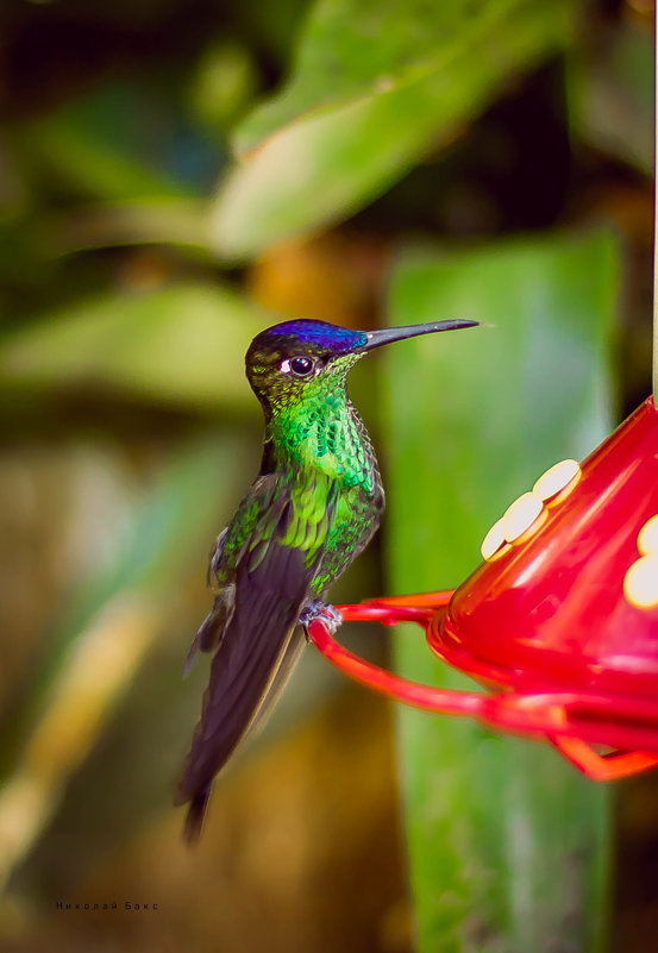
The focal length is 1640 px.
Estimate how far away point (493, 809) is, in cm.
39.2
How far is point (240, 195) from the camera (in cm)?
41.6
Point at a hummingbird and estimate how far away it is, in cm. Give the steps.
Pixel: (287, 531)
Edges: (194, 838), (344, 327)
Size in pixels = sqrt((344 - 194)**2 + (838 - 327)**2) = 533 px
Real size ~ 9.2 cm
Distance from the camera = focal length * real size / size in pixels = 1640 * 9.2 / 533 = 28.3 cm
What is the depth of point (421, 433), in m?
0.397
